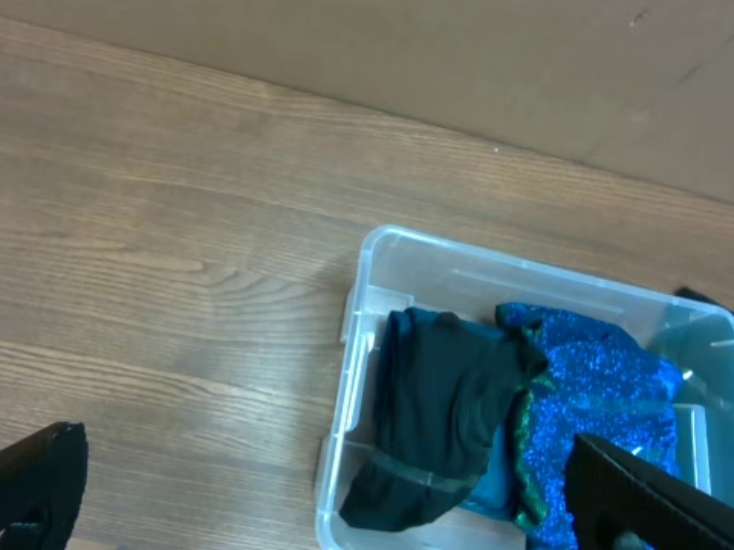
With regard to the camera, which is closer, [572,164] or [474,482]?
[474,482]

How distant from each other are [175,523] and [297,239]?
31.8 cm

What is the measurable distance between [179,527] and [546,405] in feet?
1.191

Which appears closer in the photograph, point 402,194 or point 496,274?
point 496,274

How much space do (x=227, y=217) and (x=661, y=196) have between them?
599 millimetres

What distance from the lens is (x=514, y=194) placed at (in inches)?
26.28

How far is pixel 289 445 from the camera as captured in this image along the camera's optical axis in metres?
0.502

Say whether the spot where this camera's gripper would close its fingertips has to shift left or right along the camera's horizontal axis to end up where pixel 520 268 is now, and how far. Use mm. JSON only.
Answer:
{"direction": "right", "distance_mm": 151}

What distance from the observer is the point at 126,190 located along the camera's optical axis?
53.7 cm

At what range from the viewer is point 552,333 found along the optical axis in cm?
50.3

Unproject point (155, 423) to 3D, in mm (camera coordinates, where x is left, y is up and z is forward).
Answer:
(210, -148, 475)

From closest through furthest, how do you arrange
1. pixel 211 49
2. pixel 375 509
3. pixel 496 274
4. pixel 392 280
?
pixel 375 509 → pixel 496 274 → pixel 392 280 → pixel 211 49

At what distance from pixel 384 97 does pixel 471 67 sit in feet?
0.370

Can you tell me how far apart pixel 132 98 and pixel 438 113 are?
1.247ft

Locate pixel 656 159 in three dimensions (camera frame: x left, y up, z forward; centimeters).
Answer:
(-38.4, 15.4, 69.1)

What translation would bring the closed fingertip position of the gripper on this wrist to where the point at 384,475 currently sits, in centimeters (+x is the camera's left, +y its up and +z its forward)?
(-2.2, -12.4, 29.7)

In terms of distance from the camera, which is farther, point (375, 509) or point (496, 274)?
point (496, 274)

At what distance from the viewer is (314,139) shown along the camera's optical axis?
617 mm

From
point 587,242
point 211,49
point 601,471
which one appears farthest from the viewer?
point 587,242

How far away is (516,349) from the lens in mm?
483

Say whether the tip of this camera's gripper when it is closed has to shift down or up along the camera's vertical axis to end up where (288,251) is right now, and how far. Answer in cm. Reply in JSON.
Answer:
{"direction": "up", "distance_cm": 6.1}

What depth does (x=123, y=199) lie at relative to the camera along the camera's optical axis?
0.533 m

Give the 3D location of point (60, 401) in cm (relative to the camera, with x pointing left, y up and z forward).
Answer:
(30.0, -12.3, 45.9)

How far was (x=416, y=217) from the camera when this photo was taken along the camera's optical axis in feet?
2.035

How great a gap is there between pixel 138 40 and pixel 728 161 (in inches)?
30.08

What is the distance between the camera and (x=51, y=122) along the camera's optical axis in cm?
53.8

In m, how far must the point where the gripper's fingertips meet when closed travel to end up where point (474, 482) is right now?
0.341
